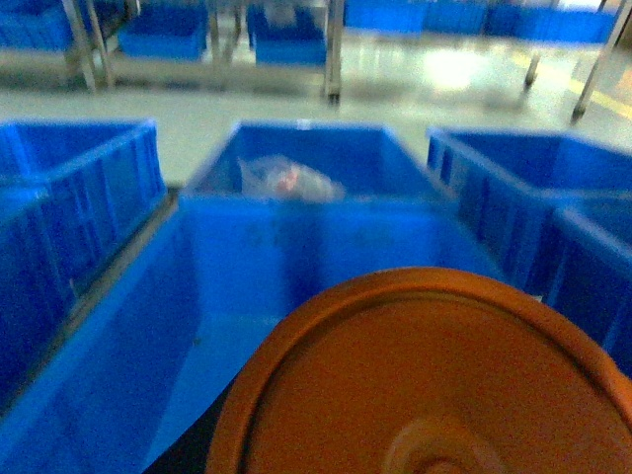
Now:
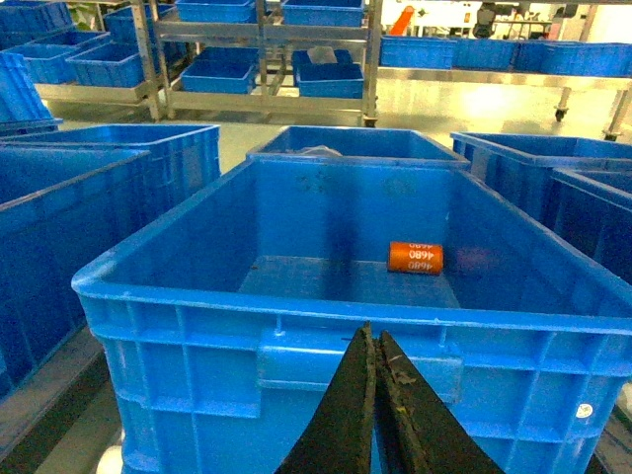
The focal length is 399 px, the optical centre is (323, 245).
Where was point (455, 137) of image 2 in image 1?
[432, 136]
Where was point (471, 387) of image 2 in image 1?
out of view
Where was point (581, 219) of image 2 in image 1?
[590, 279]
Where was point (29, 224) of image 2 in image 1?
out of view
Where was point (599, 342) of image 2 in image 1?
out of view
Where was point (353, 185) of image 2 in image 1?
[316, 235]
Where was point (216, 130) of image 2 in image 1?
[152, 129]
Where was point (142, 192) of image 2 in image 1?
[42, 248]
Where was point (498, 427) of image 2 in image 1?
out of view
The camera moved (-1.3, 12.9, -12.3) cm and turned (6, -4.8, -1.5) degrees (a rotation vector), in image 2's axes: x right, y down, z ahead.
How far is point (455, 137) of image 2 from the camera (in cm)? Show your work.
Match in image 1: (432, 136)
Lens distortion: small
Corrected for the turn = (432, 136) rotated by (-6, 4.8, 1.5) degrees = (468, 181)
Disparity in y = 181 − 137 = 44 px
Pixels from centre = 181 − 245 = -64 px
Depth = (focal length × move down − pixels from centre × move ahead) / disparity = (399 × 12.9 − (-64) × (-12.3)) / 44 = (5147.1 − 787.2) / 44 = 4359.9 / 44 = 99.1 cm
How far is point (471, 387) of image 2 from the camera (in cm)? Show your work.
Match in image 1: out of view, so can't triangulate
Estimated depth ≈ 21.7 cm
